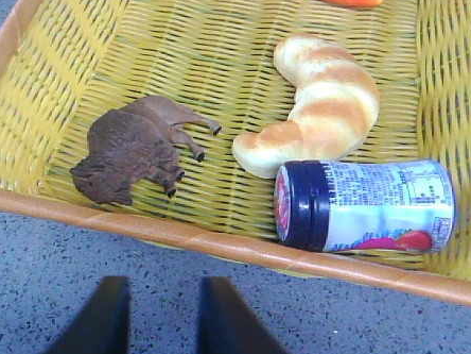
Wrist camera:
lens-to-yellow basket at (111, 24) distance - 15 in.
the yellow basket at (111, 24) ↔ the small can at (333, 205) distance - 8 in.
